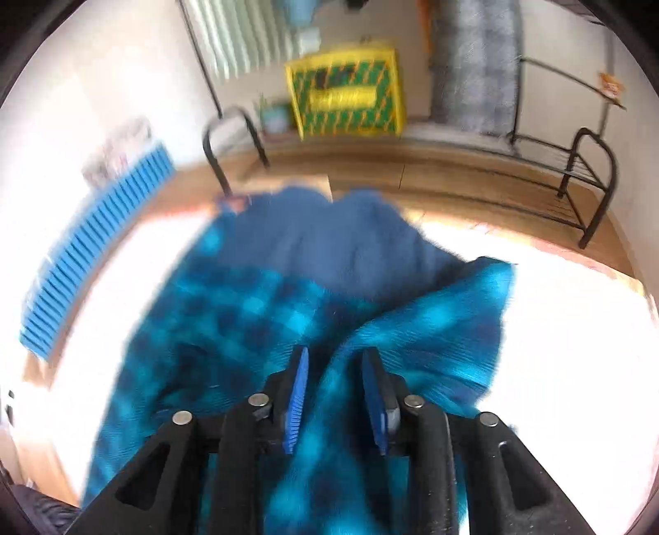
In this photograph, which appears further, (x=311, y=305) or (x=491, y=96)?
(x=491, y=96)

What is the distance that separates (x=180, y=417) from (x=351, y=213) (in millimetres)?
283

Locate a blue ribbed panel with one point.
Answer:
[95,255]

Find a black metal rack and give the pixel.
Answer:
(585, 181)

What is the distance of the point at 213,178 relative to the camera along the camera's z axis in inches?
50.34

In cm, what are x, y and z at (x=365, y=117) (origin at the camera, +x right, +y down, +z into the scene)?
(9.5, -49.0, 62.3)

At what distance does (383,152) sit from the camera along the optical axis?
0.99 meters

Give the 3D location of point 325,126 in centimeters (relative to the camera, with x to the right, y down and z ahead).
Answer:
(-2.6, -49.8, 68.7)

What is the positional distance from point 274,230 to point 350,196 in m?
0.11

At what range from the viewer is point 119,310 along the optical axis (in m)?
0.36

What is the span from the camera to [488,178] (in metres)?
0.81

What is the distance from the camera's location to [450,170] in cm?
86.1

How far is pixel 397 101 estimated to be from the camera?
54.9 centimetres

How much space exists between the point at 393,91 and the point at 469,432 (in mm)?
746

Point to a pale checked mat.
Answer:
(577, 329)

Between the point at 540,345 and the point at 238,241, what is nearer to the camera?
the point at 540,345

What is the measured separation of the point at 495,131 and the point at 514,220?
1.125ft

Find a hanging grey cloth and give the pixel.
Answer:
[474, 66]

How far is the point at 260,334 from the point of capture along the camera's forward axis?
22.9 cm

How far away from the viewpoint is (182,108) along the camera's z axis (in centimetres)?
115.8

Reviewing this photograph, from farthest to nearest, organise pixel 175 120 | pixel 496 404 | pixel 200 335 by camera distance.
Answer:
pixel 175 120, pixel 200 335, pixel 496 404
